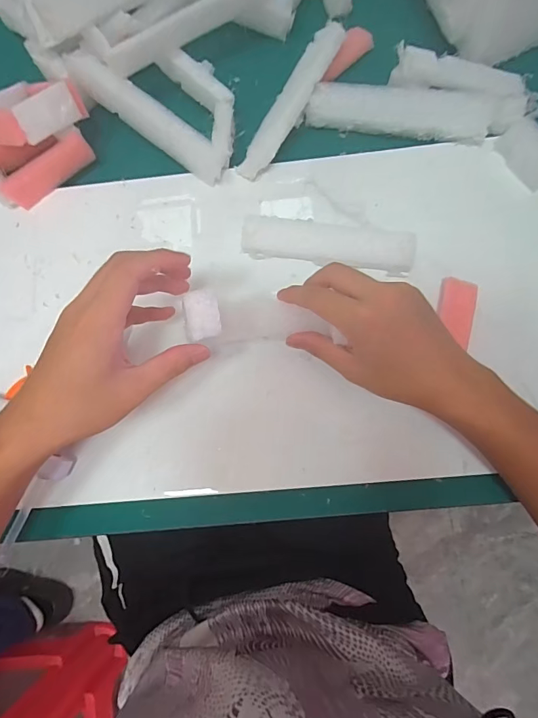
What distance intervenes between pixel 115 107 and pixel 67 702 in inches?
41.73

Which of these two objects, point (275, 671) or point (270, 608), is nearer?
point (275, 671)

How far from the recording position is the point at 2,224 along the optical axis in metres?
0.405

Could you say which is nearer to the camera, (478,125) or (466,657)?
(478,125)

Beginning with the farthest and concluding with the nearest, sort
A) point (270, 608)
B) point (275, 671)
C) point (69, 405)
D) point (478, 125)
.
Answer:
point (270, 608), point (478, 125), point (275, 671), point (69, 405)

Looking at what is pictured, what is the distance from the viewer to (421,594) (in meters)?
1.023

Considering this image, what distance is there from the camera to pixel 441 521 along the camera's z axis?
3.401 feet

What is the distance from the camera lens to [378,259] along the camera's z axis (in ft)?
1.160

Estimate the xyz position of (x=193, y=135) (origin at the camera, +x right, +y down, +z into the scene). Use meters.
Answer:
(-0.069, -0.204, 0.379)

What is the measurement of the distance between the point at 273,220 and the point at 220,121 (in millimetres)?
108

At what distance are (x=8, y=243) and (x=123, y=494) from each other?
0.875 feet

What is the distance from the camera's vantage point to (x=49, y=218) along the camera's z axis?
1.332ft

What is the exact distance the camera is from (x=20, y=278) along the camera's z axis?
39.2 cm

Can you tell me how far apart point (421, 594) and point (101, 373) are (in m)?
1.074

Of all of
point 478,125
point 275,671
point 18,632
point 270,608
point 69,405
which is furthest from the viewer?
point 18,632

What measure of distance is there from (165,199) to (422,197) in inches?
9.55

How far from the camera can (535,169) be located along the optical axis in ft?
1.208

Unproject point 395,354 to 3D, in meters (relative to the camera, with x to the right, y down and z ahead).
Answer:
(0.084, -0.003, 0.274)

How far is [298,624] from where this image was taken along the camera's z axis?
400 mm

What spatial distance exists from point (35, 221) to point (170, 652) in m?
0.434

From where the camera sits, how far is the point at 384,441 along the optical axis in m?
0.342

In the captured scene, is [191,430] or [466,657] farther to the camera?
[466,657]

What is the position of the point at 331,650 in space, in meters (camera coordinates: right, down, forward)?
(0.058, 0.270, 0.383)
